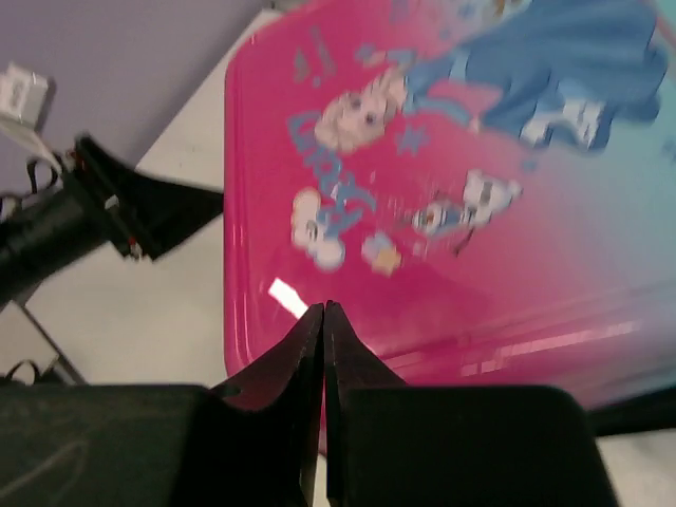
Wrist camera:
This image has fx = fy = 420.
1. Left or right: which way must the jaws travel to line up with the pink lid seen at (475, 158)?
That's right.
2. What's the camera's distance to the pink lid seen at (475, 158)? Report lengths in cm.
About 24.4cm from the camera.
